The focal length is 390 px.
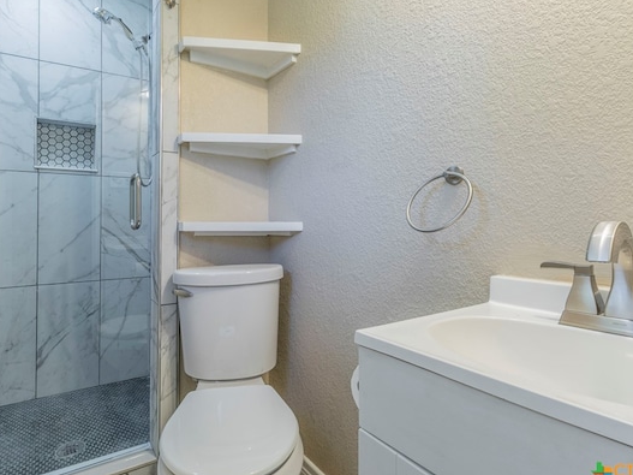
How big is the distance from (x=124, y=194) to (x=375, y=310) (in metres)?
1.58

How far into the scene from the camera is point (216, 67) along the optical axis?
1.58 metres

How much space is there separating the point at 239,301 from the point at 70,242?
119 centimetres

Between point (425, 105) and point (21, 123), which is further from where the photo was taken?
point (21, 123)

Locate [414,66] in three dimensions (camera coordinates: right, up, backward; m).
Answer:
(0.27, 0.47, -1.07)

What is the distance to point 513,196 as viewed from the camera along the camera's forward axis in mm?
866

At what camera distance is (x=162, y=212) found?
1472mm

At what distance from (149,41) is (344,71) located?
952mm

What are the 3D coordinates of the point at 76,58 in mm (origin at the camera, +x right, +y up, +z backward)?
(-1230, 915, -1968)

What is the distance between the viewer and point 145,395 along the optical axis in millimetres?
1868

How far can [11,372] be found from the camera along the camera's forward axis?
186 cm

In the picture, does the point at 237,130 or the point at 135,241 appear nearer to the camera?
the point at 237,130

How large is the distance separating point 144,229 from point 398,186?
1.39 meters

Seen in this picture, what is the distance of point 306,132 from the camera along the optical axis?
1.46m

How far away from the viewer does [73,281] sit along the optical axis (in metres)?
2.01

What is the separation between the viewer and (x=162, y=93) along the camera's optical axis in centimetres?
147

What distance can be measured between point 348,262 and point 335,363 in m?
0.35

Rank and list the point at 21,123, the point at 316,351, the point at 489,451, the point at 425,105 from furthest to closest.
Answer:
1. the point at 21,123
2. the point at 316,351
3. the point at 425,105
4. the point at 489,451

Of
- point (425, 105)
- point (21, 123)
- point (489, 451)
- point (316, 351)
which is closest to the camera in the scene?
point (489, 451)

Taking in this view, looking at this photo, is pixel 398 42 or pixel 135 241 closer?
pixel 398 42

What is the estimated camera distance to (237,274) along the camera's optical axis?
54.1 inches

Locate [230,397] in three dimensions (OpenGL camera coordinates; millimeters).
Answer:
(-284, -524, -1260)

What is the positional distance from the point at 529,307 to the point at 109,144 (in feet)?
6.84
